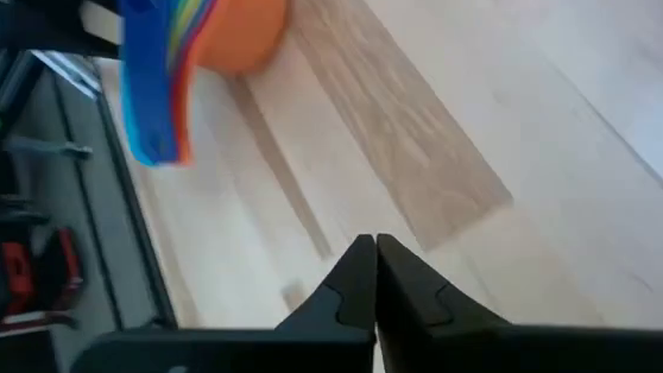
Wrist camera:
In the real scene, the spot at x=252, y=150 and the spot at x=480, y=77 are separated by 144 mm, point to point.
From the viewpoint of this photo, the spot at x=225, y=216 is 259 mm away.
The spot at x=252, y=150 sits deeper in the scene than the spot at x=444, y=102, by 70 mm.
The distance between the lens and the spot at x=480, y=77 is 172 mm.
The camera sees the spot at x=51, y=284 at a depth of 2019 mm.
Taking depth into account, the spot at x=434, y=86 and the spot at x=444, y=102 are 10 mm apart.
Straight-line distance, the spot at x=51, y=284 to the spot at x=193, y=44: 2369 mm.
